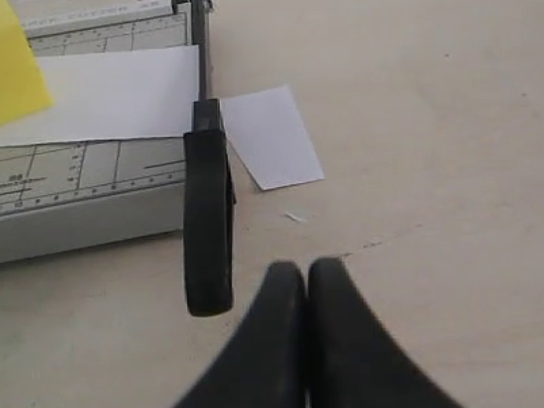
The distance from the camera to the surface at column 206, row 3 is 53 cm.
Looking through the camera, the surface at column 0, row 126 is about 42 cm away.
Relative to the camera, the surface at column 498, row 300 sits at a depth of 32 cm.
